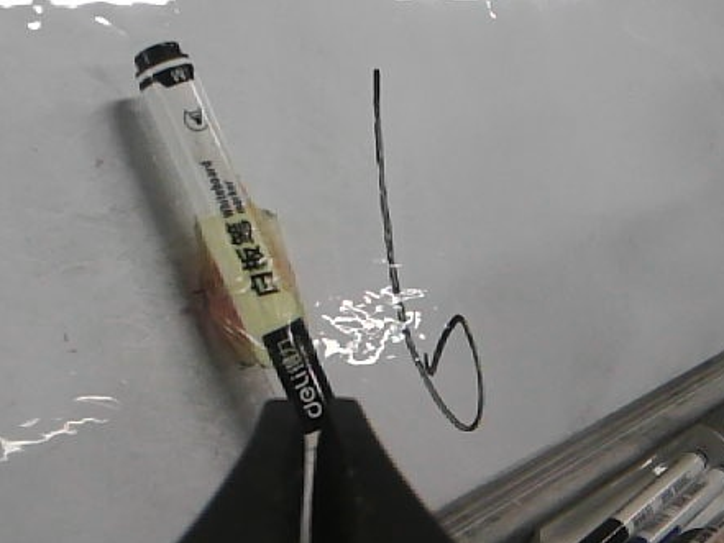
How far is the point at (x=63, y=109) from me, looking through this camera (cm)? Close to 19.6 centimeters.
Which is farther out, the point at (x=340, y=204) or the point at (x=559, y=117)? The point at (x=559, y=117) is the farther one.
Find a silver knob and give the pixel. This photo doesn't show any silver knob.
